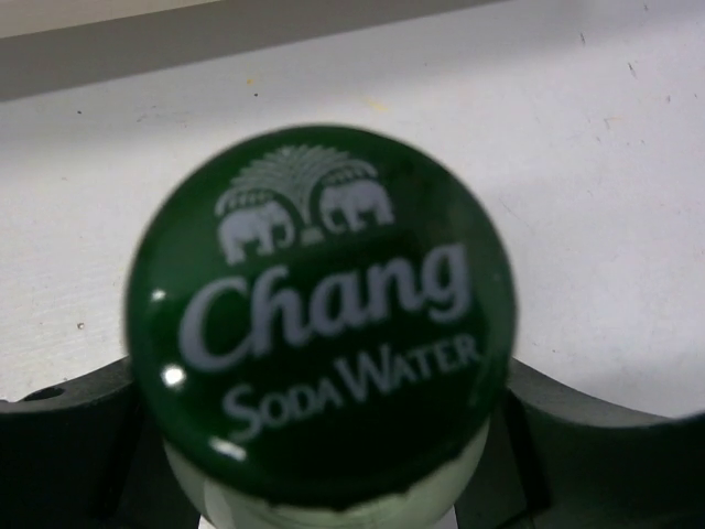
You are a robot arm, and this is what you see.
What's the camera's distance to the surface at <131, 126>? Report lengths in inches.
8.8 inches
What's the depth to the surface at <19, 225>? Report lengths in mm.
198 millimeters
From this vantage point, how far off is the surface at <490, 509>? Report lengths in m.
0.085 meters
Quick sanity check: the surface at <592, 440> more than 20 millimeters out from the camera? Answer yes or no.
yes
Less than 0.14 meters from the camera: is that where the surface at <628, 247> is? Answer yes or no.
no
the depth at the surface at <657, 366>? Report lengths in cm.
20.7 centimeters
